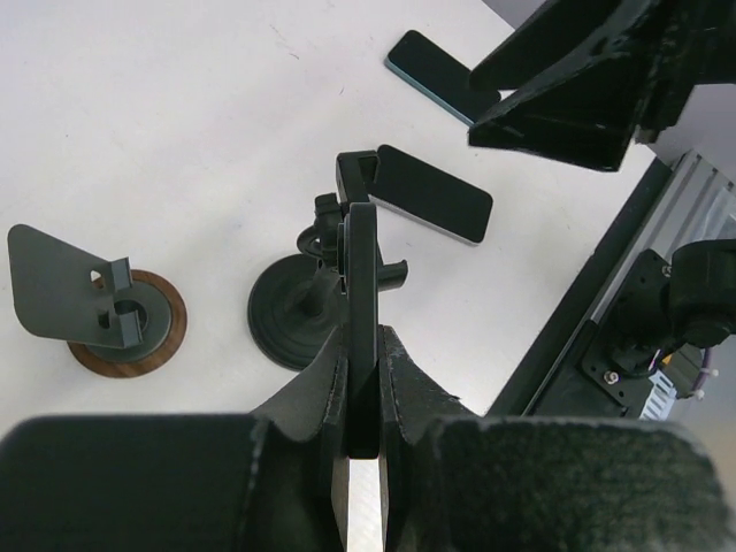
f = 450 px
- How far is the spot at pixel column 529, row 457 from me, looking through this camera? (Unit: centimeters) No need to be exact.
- 3cm
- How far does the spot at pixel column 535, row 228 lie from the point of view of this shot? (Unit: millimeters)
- 529mm
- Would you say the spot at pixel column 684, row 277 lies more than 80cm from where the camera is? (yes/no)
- no
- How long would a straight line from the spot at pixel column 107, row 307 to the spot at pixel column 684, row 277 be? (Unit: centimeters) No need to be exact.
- 49cm
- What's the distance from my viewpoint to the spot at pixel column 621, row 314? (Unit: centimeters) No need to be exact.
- 50cm
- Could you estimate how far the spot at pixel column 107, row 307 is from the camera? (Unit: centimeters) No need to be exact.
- 32cm
